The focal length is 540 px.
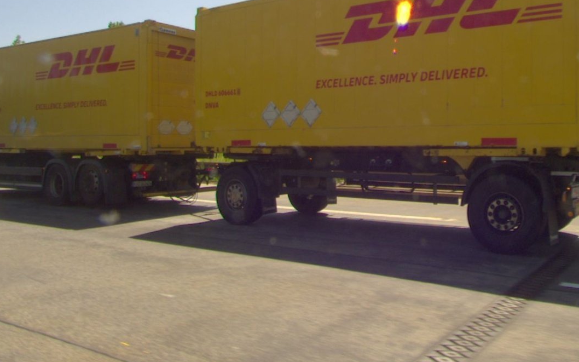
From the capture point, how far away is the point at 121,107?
12395mm

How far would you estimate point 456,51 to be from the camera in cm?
720

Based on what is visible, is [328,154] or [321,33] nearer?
[321,33]

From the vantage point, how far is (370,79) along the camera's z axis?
26.9 feet

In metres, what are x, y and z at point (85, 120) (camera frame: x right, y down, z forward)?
(-4.63, -1.37, 13.32)

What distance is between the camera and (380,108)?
8113 millimetres

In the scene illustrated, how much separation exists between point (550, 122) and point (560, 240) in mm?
2412

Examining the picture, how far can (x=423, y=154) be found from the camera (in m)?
8.31

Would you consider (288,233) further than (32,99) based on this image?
No

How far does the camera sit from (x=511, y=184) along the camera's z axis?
23.0ft

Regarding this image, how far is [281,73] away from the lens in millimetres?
9405

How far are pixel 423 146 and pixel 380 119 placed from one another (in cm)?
80

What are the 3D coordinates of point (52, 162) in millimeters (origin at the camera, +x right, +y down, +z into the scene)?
(-6442, -530, 16163)

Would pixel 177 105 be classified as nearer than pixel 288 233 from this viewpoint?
No

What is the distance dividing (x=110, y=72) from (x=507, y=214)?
366 inches

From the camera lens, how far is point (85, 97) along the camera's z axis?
1327cm

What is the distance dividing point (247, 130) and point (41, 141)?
7027 millimetres

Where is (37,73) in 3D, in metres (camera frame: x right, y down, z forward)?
(-6.24, -2.65, 14.61)

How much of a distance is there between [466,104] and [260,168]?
415 cm

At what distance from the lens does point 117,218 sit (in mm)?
11467

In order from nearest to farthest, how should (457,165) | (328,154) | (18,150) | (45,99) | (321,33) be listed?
(457,165) < (321,33) < (328,154) < (45,99) < (18,150)

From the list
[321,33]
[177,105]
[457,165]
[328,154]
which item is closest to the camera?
[457,165]

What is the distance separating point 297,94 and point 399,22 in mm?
2208
